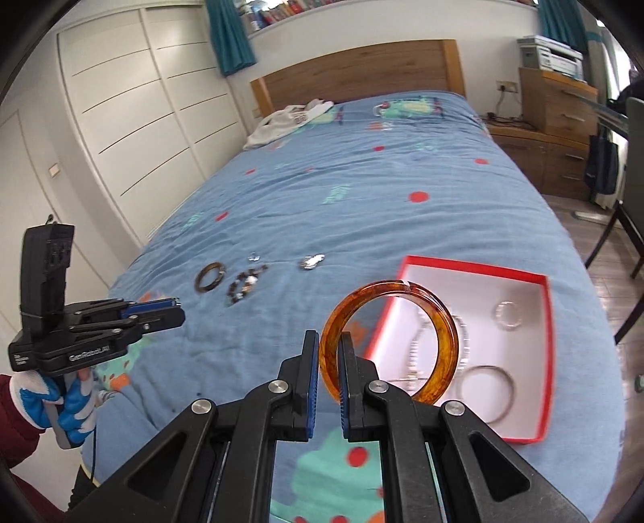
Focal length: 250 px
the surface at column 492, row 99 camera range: 1104 millimeters
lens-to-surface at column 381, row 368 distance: 264 millimeters
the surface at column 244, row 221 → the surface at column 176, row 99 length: 1461 millimeters
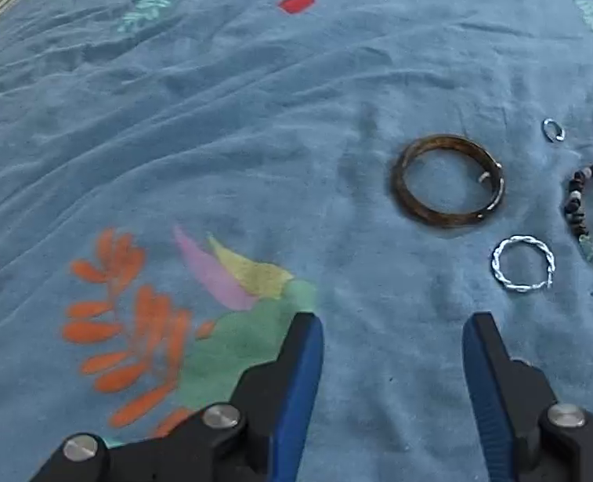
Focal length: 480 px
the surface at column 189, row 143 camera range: 355 millimeters
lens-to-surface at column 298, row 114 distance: 359 millimeters
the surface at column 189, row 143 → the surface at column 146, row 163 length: 36 millimeters
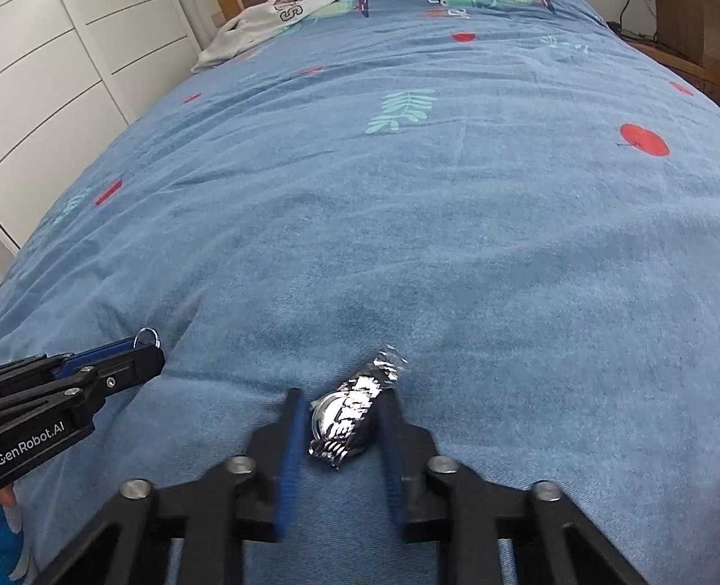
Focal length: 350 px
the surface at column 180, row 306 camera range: 162 millimeters
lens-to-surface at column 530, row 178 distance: 167 millimeters
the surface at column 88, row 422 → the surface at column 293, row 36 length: 1084 millimeters
